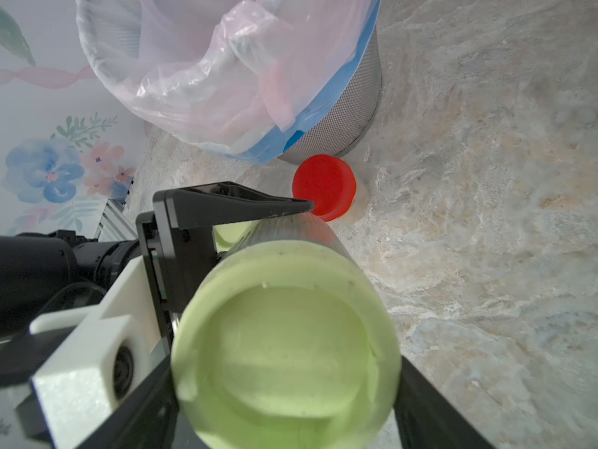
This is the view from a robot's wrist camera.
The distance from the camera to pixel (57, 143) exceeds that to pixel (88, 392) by 0.451 m.
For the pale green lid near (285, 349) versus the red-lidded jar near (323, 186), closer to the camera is the pale green lid.
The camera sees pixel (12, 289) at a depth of 0.133 m.
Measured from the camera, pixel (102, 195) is 0.646 m away.
